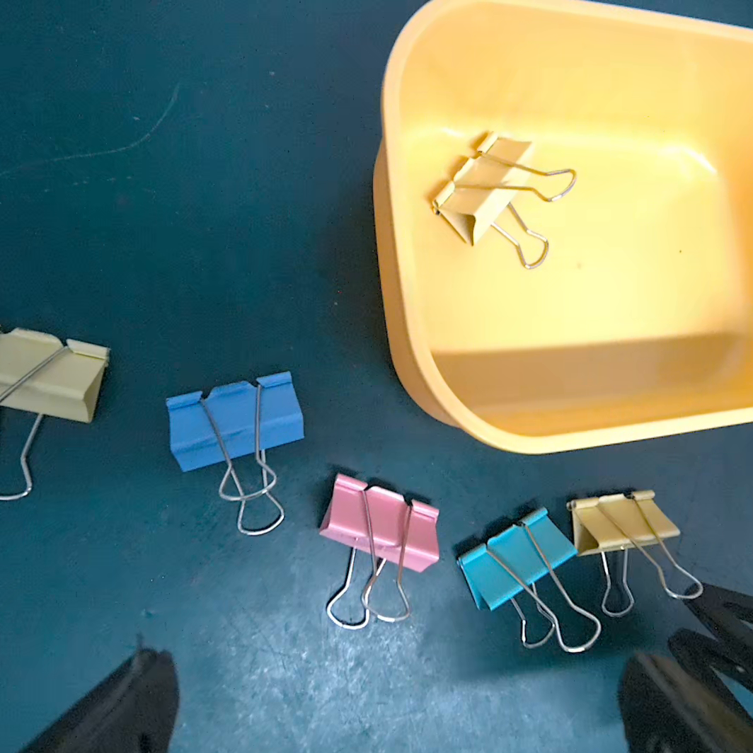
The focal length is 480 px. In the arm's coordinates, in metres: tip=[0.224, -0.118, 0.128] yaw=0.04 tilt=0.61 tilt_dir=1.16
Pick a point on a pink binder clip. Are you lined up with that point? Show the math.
Pink binder clip: pixel (371, 520)
Spot straight below the gripper: (319, 554)
Gap right in the image ≈ 0.021 m
Gap up in the image ≈ 0.015 m
Image right, in the arm's axes = (cos(yaw), sin(yaw)) = (cos(0.04), sin(0.04)) = (0.999, 0.040)
Image up, in the arm's axes = (-sin(yaw), cos(yaw)) = (-0.040, 0.999)
Move = gap right × image right + gap up × image up = 0.021 × (0.999, 0.040) + 0.015 × (-0.040, 0.999) = (0.020, 0.016) m
New position = tip + move = (0.224, -0.118) + (0.020, 0.016) = (0.244, -0.102) m
Distance to move = √(0.020² + 0.016²) = 0.026 m
Lined up (within 0.02 m)? 0.026 ≥ 0.02, so no
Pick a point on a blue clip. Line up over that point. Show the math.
Blue clip: pixel (526, 553)
Spot straight below the gripper: (319, 554)
Gap right in the image ≈ 0.100 m
Gap up in the image ≈ -0.004 m
Image right, in the arm's axes = (cos(yaw), sin(yaw)) = (cos(0.04), sin(0.04)) = (0.999, 0.040)
Image up, in the arm's axes = (-sin(yaw), cos(yaw)) = (-0.040, 0.999)
Move = gap right × image right + gap up × image up = 0.100 × (0.999, 0.040) + (-0.004) × (-0.040, 0.999) = (0.100, 0.000) m
New position = tip + move = (0.224, -0.118) + (0.100, 0.000) = (0.324, -0.118) m
Distance to move = √(0.100² + 0.000²) = 0.100 m
Lined up before moving (within 0.02 m)? 0.100 ≥ 0.02, so no
